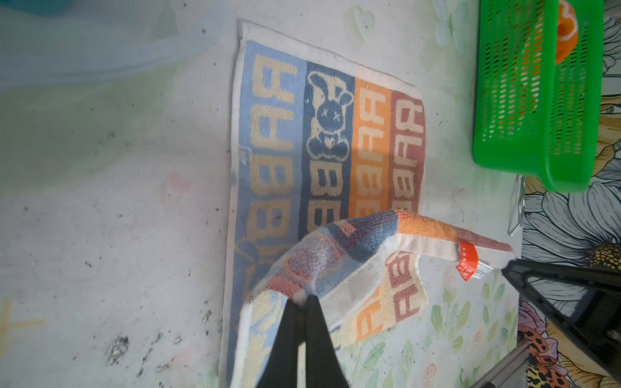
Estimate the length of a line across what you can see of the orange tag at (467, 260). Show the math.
Real size ≈ 3.2 cm
Edge pixels: (465, 280), (470, 243)
Size in the image = sqrt((470 - 465)^2 + (280 - 243)^2) = 37 px
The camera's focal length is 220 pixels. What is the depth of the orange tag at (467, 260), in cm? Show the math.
Depth = focal length * real size / size in the image = 220 * 3.2 / 37 = 19.0 cm
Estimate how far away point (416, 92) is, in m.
0.298
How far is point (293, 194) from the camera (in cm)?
21.4
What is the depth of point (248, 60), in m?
0.188
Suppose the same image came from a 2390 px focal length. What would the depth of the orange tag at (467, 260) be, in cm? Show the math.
Depth = focal length * real size / size in the image = 2390 * 3.2 / 37 = 206.7 cm
